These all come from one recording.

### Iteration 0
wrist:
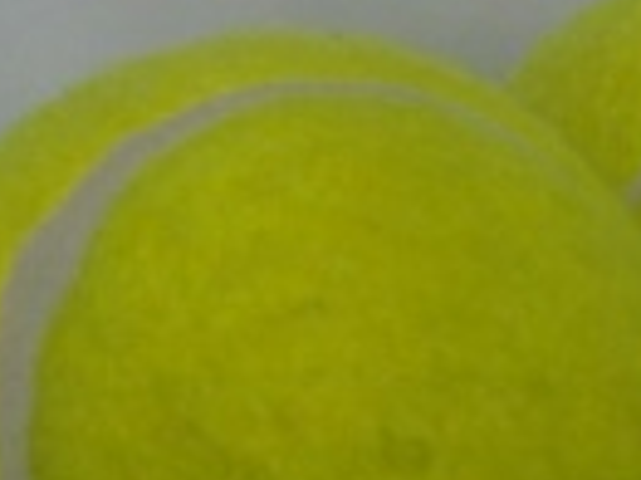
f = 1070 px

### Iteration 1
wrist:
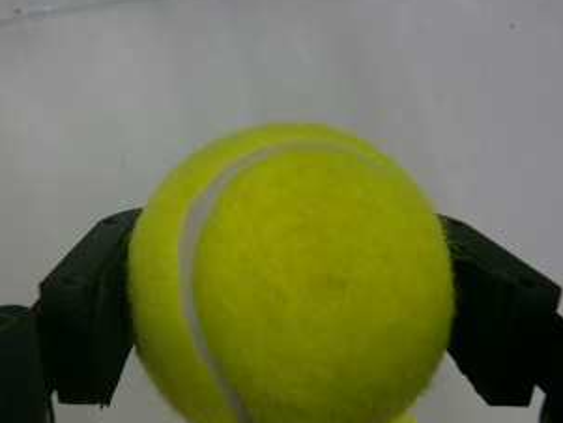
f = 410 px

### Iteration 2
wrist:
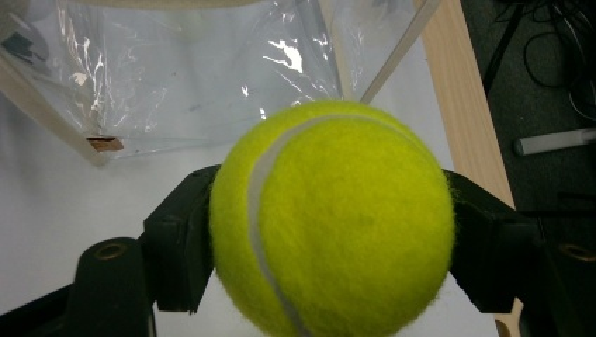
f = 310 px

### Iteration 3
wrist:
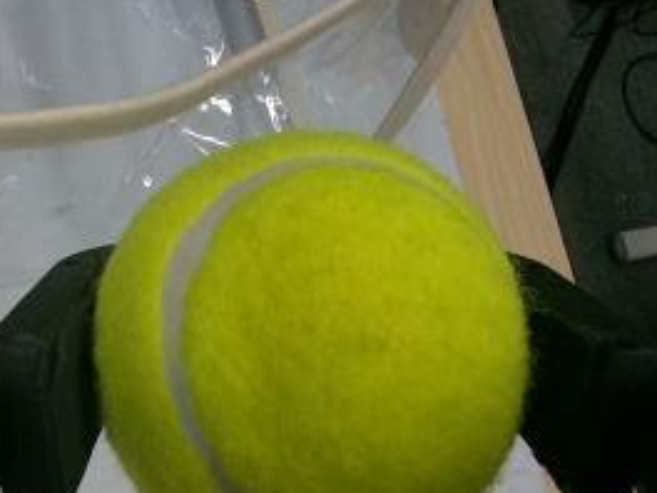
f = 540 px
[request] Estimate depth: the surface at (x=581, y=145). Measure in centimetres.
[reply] 139.2 cm or so.
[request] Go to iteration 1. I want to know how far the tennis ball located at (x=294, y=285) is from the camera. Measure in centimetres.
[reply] Depth: 6.4 cm.
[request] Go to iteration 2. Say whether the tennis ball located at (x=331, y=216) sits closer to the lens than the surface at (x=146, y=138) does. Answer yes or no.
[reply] Yes
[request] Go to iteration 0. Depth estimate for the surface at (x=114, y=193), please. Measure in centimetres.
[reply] Around 6.9 cm.
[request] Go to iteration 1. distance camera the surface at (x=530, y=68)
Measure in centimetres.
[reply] 23.2 cm from the camera.
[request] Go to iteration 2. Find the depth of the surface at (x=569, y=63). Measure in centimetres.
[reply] It's roughly 136.2 cm from the lens.
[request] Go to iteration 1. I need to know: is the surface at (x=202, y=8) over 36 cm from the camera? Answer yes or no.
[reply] No
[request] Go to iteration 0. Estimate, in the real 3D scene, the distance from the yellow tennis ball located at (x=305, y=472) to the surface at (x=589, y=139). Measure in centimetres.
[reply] They're about 6.4 cm apart.
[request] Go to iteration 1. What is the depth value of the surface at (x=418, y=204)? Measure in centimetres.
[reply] About 7.6 cm.
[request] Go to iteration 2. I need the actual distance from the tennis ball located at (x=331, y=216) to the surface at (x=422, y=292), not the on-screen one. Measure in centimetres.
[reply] I get 2.5 cm.
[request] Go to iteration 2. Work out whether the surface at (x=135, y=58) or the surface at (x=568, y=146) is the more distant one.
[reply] The surface at (x=568, y=146) is the farther one.
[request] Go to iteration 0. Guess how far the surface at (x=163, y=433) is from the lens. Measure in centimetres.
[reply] Looks like 6.4 cm.
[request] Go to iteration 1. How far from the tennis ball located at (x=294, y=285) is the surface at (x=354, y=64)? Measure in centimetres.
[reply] That's roughly 17.1 cm.
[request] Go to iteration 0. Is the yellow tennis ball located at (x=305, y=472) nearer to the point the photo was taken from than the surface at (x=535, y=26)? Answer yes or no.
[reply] Yes
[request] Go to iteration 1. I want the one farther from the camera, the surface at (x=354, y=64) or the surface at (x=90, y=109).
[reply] Probably the surface at (x=354, y=64).
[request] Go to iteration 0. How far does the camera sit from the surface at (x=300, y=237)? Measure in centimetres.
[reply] It's roughly 6.8 cm from the lens.
